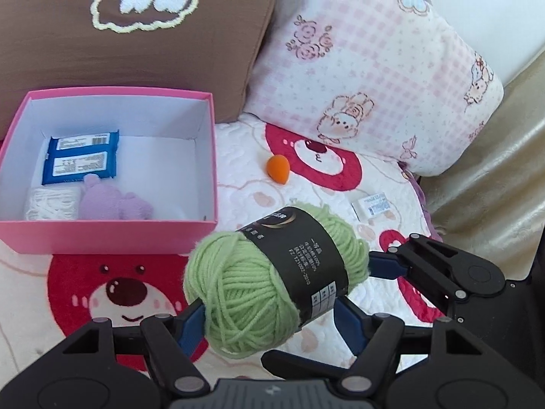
Q: Discarding the one that sits higher in the picture, which of the green yarn ball or the orange egg-shaped sponge is kept? Answer in JSON.
A: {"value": "the green yarn ball"}
Q: For the quickest grab of the pink check pillow at (360,76), should the gripper parked at the right or left edge of the picture be used? Answer in JSON.
A: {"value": "right"}
Q: Suppose a lens blur is added that grows stronger with distance from the camera. Which of the orange egg-shaped sponge or the green yarn ball would be less blurred? Answer in JSON.
A: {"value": "the green yarn ball"}
Q: A caption banner slides in from one edge of the photo. From which edge, bottom or top, must it come to cover the orange egg-shaped sponge before the green yarn ball? Answer in JSON.
A: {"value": "top"}
